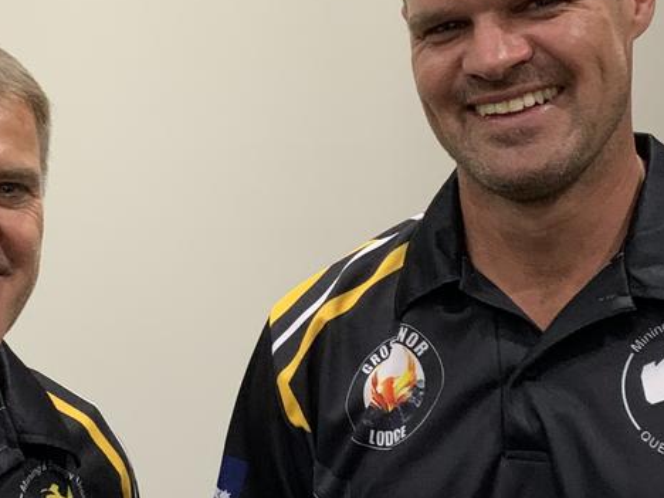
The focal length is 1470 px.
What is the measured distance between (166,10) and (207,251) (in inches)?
16.4

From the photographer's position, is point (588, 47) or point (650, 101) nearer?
point (588, 47)

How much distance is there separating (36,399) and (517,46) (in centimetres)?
54

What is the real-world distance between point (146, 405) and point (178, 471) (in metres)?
0.14

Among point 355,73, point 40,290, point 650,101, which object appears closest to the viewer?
point 40,290

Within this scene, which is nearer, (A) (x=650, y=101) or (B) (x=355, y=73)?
(B) (x=355, y=73)

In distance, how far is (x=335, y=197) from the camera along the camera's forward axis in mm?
2757

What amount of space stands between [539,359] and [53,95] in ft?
4.18

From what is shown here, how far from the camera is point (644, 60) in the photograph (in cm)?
326

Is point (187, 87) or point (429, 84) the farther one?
point (187, 87)

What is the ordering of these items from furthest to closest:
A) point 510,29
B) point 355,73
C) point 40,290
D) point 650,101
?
point 650,101 → point 355,73 → point 40,290 → point 510,29

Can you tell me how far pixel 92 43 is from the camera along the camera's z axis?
237 cm

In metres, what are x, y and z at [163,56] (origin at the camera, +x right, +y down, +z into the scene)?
(-0.28, -0.32, 2.47)

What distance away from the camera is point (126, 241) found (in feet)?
7.96

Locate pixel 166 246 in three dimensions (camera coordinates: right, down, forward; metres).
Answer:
(-0.28, -0.01, 2.48)

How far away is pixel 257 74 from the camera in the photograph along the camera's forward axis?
2611 mm

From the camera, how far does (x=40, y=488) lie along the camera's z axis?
1331 mm

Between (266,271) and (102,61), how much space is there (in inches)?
19.8

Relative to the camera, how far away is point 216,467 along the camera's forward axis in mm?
2567

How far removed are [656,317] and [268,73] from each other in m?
1.43

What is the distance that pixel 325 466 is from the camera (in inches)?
53.5

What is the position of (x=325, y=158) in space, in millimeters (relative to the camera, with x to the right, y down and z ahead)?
(-14, -167, 2734)

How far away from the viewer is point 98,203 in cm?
239
